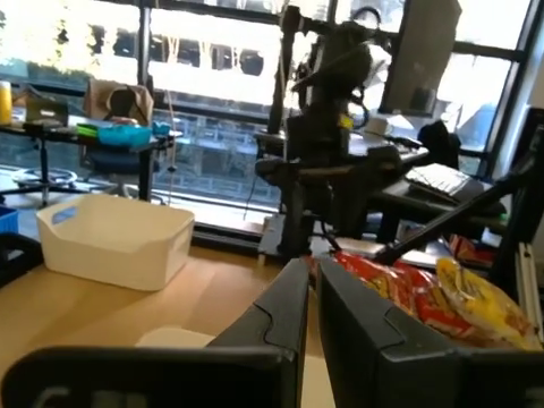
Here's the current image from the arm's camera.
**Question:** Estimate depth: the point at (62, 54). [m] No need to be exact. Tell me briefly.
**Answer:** The distance between the lens and the point at (62, 54) is 3.12 metres.

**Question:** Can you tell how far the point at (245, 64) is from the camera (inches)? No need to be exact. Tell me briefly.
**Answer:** The distance between the lens and the point at (245, 64) is 120 inches.

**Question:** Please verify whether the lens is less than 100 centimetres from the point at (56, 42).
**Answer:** No

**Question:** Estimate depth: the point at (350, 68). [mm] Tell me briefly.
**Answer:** The camera sees the point at (350, 68) at a depth of 421 millimetres.

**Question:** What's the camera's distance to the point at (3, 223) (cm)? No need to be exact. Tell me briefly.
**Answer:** The camera sees the point at (3, 223) at a depth of 215 centimetres.

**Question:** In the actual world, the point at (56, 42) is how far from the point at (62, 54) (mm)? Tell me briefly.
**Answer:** Taking depth into account, the point at (56, 42) and the point at (62, 54) are 107 millimetres apart.

